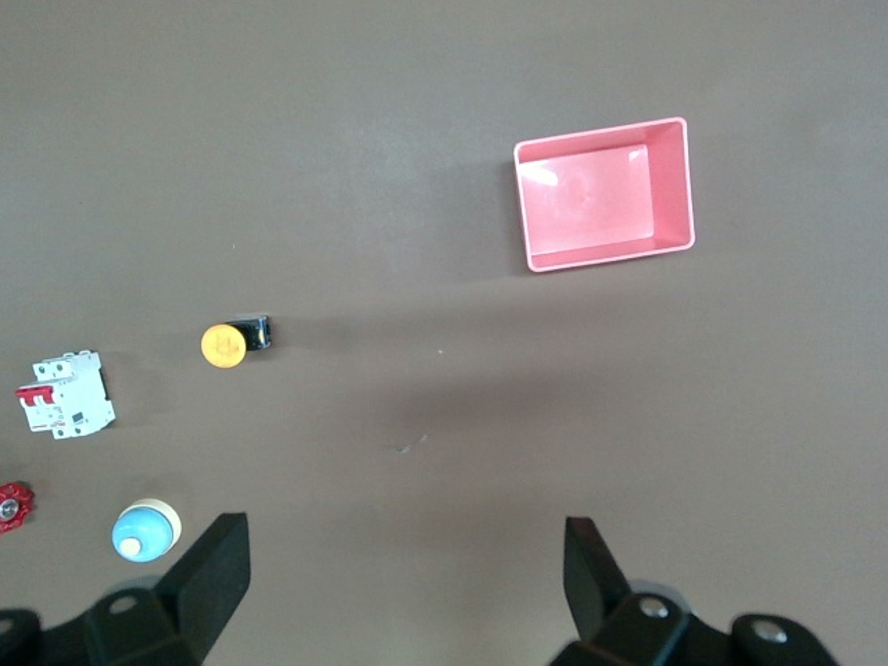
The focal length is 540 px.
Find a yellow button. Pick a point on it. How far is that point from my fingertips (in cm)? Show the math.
Where the fingertips would meet: at (412, 530), depth ≈ 16.4 cm
Yellow button: at (224, 343), depth ≈ 46.7 cm
Ahead = object depth - fingertip depth = 46.7 - 16.4 = 30.3 cm
Right of the fingertips ≈ -18.4 cm
Down from the fingertips ≈ -5.3 cm
Total distance = √(ahead² + right² + down²) = √(30.3² + (-18.4)² + (-5.3)²) = 35.8 cm
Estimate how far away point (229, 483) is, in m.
0.578
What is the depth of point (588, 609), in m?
0.123
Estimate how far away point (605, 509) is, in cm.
58.3
